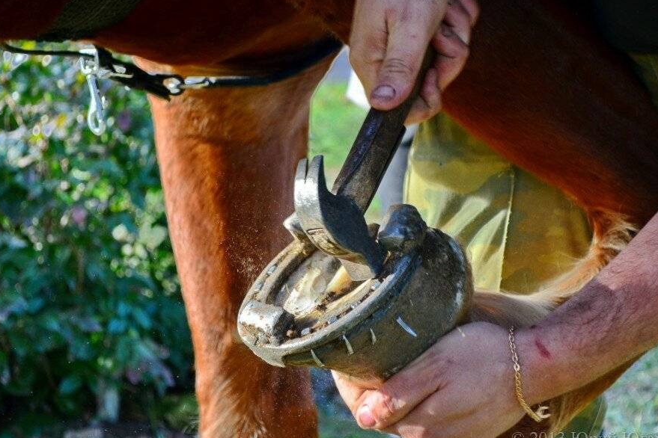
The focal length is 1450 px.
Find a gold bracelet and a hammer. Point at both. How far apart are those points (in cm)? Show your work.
Gold bracelet: at (518, 387), depth ≈ 96.2 cm
Hammer: at (352, 190), depth ≈ 93.6 cm
Offset in the image plane ≈ 17.1 cm
Depth offset = 96.2 - 93.6 = 2.6 cm
Distance = √(offset in the image plane² + depth offset²) = √(17.1² + 2.6²) = 17.3 cm
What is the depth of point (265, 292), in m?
0.94
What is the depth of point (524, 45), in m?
1.07
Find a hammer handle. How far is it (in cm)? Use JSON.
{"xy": [376, 146], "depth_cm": 95.4}
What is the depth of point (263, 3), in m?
1.11
